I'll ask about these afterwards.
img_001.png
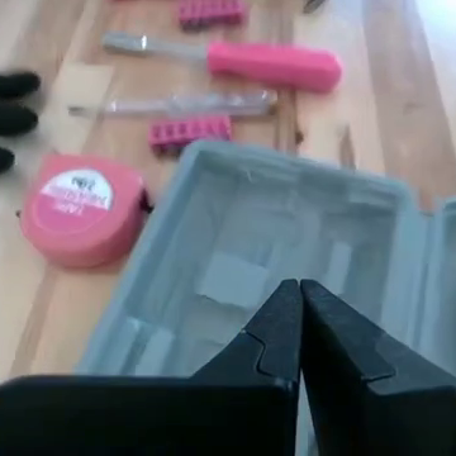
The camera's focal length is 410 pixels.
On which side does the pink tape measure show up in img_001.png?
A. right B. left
B. left
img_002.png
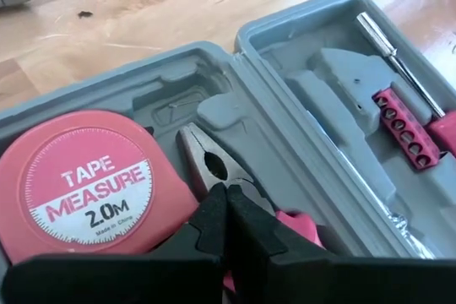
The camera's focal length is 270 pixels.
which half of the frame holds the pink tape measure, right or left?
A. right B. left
B. left
